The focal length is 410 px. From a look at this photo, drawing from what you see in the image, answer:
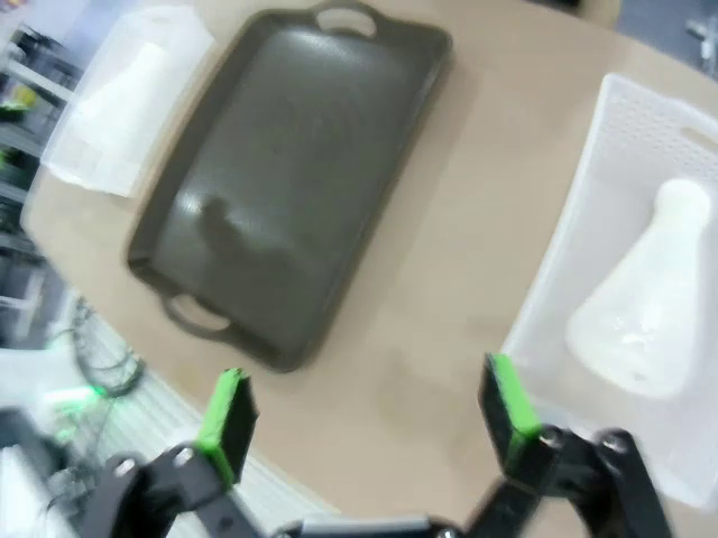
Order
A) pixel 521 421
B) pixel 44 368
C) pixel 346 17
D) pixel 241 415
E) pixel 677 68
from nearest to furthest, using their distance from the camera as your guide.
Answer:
pixel 521 421 < pixel 241 415 < pixel 677 68 < pixel 346 17 < pixel 44 368

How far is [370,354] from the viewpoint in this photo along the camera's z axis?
1.195 ft

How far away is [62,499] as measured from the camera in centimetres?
65.1

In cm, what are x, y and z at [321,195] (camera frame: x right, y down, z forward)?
(-3.8, -8.4, 39.8)

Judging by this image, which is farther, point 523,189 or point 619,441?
point 523,189

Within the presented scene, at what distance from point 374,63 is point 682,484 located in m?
0.53

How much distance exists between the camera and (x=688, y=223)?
25.0cm

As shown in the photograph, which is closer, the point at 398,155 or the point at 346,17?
the point at 398,155

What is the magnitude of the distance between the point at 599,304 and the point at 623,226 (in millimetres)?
111

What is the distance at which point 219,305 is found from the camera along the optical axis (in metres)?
0.42

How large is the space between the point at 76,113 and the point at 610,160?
28.95 inches

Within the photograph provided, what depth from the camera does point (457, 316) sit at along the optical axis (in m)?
0.34

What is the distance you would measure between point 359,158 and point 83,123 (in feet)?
1.24

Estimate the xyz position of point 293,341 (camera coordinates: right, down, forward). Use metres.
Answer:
(-0.064, 0.059, 0.385)

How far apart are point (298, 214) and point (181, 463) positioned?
33.3cm

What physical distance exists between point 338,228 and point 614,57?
13.98 inches

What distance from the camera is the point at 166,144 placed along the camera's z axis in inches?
19.39

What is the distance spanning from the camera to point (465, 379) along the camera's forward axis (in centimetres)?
33.3

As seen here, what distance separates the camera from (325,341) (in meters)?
0.38

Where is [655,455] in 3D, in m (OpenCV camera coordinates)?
(0.260, 0.154, 0.265)

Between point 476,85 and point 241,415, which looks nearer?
point 241,415

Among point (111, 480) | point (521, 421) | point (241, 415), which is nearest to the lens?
point (111, 480)

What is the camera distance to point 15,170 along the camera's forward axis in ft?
5.99
